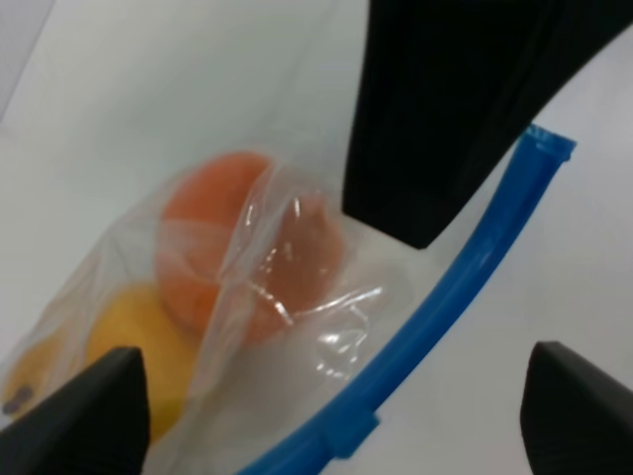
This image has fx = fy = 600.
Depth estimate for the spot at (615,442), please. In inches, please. around 3.6 inches
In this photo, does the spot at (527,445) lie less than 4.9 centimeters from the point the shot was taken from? no
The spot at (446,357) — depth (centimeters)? around 21.0 centimeters
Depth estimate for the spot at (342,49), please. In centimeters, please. around 28.4 centimeters
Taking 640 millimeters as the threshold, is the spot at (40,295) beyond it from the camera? no
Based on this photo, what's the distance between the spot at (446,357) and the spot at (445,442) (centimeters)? around 2.8 centimeters
